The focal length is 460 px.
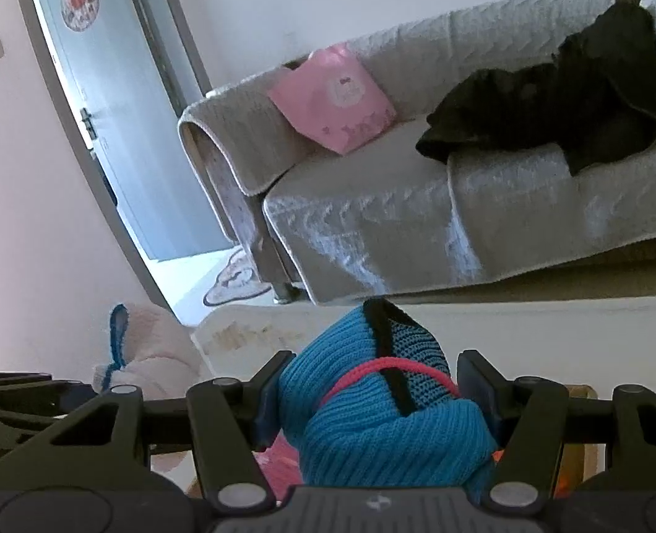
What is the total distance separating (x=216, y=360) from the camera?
607 mm

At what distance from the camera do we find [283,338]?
1.948ft

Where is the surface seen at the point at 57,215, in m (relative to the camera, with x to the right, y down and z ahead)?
(-0.913, -0.162, 1.334)

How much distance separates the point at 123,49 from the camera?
184.5 cm

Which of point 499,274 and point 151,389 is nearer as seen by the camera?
point 151,389

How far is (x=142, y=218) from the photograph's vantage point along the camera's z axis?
2.418 metres

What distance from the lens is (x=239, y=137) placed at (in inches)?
52.74

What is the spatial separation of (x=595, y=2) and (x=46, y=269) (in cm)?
195.5

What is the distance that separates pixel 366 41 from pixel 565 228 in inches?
40.72

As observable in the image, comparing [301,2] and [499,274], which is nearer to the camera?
[499,274]

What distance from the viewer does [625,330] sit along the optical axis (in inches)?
14.67

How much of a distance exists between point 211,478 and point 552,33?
5.009 ft

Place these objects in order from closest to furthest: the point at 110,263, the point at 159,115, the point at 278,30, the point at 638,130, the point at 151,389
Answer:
the point at 151,389 → the point at 638,130 → the point at 110,263 → the point at 278,30 → the point at 159,115

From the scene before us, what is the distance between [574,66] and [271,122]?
0.939m

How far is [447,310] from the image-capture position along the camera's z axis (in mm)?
514

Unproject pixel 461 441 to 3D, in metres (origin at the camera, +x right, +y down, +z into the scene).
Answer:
(0.026, 0.036, 0.086)

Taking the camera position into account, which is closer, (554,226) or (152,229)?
(554,226)

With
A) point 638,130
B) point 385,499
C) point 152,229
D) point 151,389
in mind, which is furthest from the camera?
point 152,229

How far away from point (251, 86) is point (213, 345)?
1.083 meters

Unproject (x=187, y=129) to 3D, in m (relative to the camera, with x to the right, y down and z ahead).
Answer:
(-0.449, -0.424, 1.351)

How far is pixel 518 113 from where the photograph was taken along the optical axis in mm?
967

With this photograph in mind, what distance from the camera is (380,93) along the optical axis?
1519 mm

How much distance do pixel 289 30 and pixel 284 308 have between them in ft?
4.780
